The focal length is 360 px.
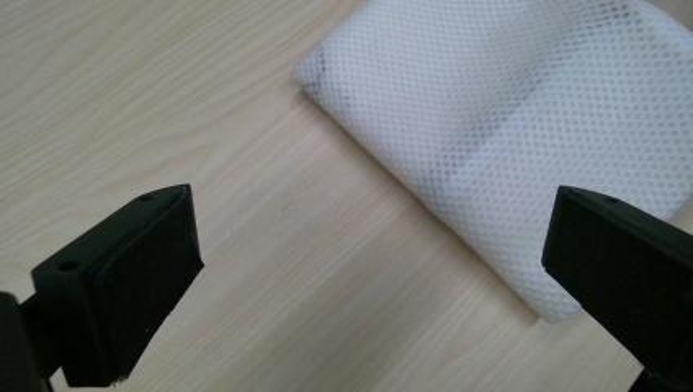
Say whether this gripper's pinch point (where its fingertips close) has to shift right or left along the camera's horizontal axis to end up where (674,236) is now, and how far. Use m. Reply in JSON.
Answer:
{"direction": "right", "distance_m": 0.052}

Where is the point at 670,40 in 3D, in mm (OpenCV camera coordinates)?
(158, -76, 172)

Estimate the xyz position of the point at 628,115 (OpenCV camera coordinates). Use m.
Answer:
(0.140, -0.040, 0.175)

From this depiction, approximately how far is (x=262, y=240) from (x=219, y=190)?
39 mm

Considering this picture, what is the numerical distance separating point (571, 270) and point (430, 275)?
0.348 feet

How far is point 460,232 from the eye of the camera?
7.14 inches

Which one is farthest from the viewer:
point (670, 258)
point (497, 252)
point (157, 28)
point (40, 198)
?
point (157, 28)

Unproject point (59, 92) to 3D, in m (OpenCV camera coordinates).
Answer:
(-0.181, -0.066, 0.222)

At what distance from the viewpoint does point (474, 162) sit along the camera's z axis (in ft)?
0.584

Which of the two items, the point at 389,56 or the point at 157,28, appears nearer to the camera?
the point at 389,56

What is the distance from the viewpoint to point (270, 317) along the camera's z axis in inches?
7.02

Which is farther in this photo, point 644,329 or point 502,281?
point 502,281

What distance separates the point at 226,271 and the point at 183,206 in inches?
4.36

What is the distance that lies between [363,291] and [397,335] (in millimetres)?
27

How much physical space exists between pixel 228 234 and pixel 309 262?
0.155 feet

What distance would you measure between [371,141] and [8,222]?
204 mm

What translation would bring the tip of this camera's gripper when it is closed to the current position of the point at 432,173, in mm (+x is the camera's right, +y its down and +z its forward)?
(34, -13, 71)

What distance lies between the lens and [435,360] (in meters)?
0.172

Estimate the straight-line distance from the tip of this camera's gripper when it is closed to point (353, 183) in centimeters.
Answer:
9.4

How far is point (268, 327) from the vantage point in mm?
177

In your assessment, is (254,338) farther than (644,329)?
Yes

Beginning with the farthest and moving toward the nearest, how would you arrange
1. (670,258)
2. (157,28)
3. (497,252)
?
(157,28)
(497,252)
(670,258)

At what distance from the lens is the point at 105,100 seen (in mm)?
221

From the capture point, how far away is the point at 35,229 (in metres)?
0.192

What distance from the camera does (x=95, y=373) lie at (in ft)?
0.198

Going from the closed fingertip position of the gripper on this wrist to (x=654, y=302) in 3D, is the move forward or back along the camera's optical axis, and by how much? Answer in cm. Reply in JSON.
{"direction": "back", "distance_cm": 4.7}

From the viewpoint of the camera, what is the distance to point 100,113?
0.217 meters
